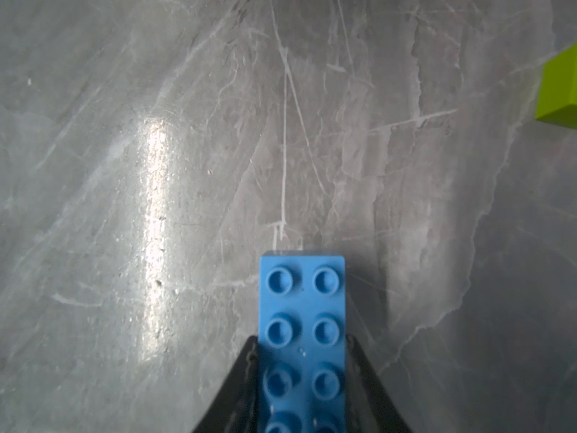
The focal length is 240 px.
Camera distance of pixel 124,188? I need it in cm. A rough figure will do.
14 centimetres
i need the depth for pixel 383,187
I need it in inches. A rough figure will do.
5 inches
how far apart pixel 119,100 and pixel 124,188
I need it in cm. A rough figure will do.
5 centimetres
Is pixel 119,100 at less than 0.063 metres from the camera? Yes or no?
No
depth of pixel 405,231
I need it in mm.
133 millimetres
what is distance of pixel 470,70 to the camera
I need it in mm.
134 millimetres
